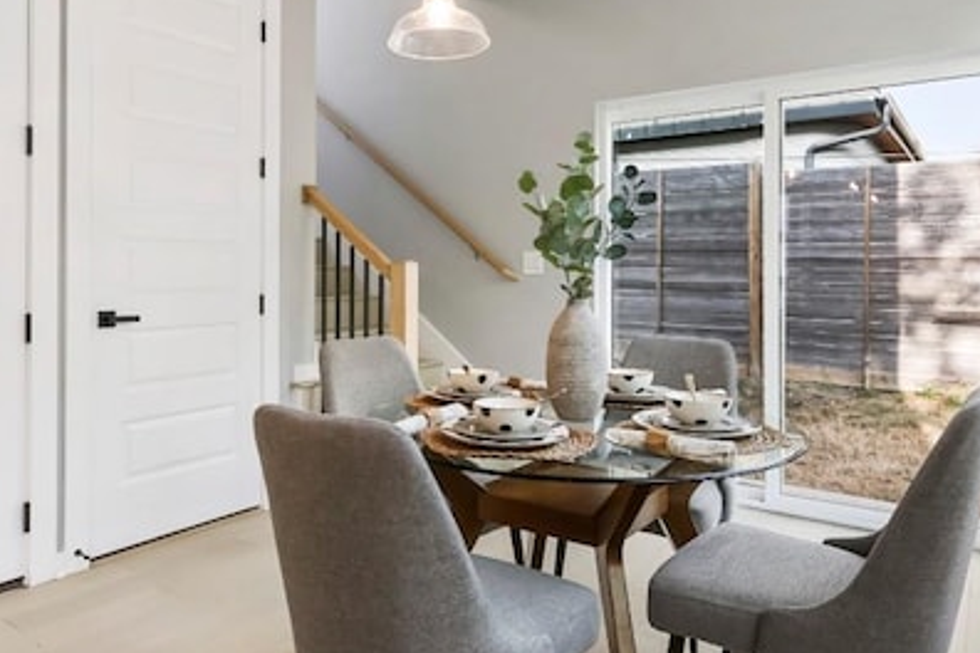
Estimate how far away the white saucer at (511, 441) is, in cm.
171.0
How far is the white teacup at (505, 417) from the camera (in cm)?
171.7
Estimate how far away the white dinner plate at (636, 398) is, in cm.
221.1
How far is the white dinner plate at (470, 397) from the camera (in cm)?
228.3
